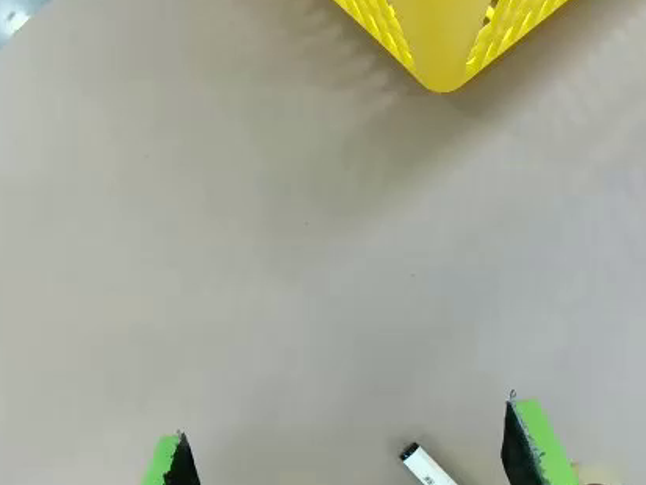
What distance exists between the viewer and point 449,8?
154 mm

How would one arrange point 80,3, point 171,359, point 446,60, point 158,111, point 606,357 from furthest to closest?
point 80,3
point 158,111
point 171,359
point 606,357
point 446,60

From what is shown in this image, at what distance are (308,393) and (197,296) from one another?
2.72 inches

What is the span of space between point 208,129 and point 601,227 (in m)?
0.192

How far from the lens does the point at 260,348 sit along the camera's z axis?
0.827 ft

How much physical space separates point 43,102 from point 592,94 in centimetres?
29.7

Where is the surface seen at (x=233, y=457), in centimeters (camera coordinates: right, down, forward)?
(-4.1, 9.9, 24.6)

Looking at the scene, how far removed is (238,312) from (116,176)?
0.098 meters

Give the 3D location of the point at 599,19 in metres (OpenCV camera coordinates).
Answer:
(0.140, -0.113, 0.248)

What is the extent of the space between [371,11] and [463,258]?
0.111 meters

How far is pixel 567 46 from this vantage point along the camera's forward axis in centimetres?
24.9

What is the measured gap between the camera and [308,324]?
250mm

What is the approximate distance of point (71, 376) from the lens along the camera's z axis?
267 mm

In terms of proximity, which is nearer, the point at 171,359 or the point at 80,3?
the point at 171,359

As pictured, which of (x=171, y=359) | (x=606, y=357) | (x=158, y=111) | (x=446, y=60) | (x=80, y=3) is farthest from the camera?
(x=80, y=3)

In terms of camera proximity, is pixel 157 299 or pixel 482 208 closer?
pixel 482 208

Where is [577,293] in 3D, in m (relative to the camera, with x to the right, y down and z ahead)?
(0.112, 0.022, 0.231)

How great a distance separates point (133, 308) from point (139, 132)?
0.092 m

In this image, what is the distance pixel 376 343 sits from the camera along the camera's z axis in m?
0.243

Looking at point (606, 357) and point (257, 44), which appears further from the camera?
point (257, 44)

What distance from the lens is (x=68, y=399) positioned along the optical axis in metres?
0.266

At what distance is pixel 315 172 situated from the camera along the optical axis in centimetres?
26.1

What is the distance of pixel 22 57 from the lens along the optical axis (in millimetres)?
307
